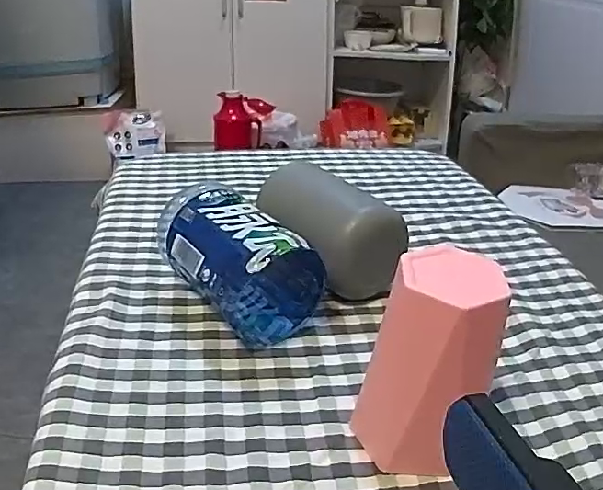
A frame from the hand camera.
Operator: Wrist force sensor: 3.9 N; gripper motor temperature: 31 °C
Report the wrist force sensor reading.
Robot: 3.9 N
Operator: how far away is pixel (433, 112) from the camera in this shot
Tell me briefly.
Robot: Close to 88.7in.
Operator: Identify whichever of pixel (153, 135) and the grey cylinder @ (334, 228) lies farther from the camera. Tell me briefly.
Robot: Probably pixel (153, 135).
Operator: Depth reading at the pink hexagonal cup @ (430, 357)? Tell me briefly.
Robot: It's 9.1in away.
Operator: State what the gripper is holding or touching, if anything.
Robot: It doesn't clearly hold anything, though its visible finger overlaps the pink six-sided object in view and may be touching it.
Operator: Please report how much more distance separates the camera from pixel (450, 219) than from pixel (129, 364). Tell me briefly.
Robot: 8.1in farther.
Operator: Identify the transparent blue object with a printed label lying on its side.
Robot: It is a plastic drink bottle.
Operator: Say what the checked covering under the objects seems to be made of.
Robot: It seems to be made of fabric.
